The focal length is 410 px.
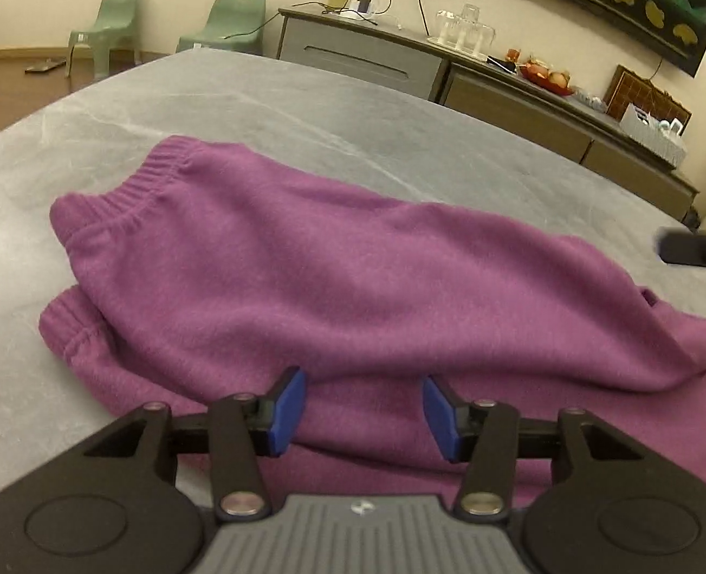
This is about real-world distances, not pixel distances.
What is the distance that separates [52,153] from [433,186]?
339 millimetres

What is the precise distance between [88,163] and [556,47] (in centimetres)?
176.9

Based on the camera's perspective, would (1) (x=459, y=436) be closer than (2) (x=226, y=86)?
Yes

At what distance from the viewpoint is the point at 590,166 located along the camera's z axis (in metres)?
1.286

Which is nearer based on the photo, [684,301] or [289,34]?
[684,301]

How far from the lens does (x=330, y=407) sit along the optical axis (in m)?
0.143

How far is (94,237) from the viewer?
0.516 ft

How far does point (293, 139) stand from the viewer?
35.1 cm

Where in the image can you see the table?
(9, 303)

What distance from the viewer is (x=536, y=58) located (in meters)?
1.403

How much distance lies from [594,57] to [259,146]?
171.4cm

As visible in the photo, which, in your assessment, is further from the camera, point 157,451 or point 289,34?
point 289,34

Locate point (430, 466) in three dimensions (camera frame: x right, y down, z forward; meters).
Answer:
(0.029, 0.067, 0.141)

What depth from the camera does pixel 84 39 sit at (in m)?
1.405

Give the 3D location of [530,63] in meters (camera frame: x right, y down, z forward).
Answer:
(0.690, -0.888, 1.325)

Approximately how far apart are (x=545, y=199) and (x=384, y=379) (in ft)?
1.087

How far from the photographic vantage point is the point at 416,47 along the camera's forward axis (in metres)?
1.231

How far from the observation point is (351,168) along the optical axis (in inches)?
13.10
